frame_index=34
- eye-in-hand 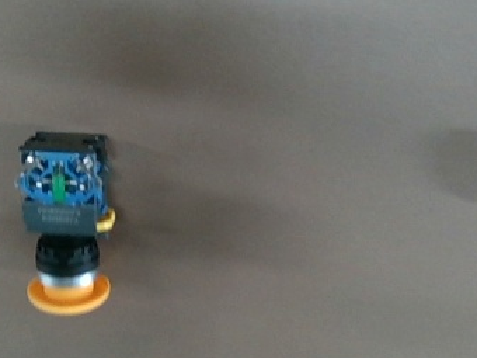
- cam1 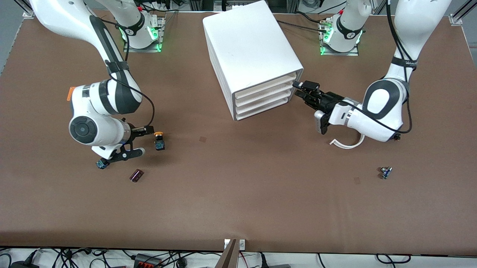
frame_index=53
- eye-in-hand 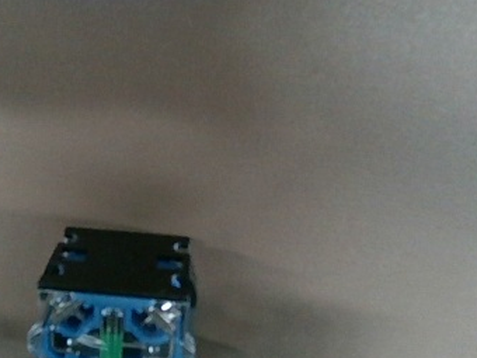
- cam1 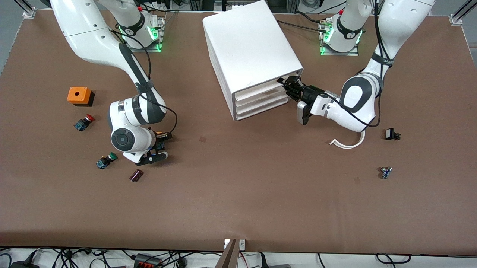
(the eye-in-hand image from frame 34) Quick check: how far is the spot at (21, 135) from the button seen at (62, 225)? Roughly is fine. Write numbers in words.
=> forty-nine millimetres
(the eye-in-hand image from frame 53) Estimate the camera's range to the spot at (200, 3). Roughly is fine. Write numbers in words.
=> one hundred seventeen millimetres
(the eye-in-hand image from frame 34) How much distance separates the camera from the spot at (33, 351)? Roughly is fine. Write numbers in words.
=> two hundred eighty-five millimetres
